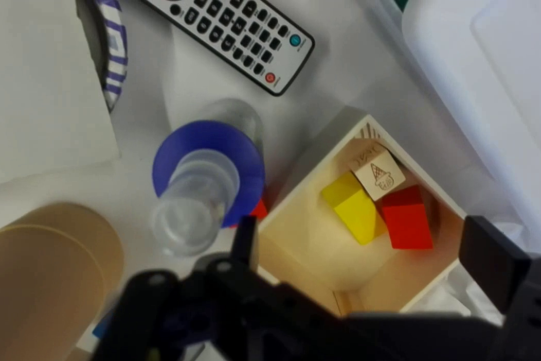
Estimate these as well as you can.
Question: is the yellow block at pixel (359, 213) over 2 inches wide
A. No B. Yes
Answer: A

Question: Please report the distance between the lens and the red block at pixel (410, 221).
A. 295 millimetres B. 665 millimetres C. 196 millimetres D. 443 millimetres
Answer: A

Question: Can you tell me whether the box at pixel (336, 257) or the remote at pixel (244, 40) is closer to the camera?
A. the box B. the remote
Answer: B

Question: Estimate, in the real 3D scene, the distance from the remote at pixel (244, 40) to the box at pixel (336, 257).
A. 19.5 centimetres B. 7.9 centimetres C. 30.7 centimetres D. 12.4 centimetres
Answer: A

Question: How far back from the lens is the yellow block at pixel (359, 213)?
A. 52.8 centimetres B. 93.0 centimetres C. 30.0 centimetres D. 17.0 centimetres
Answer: C

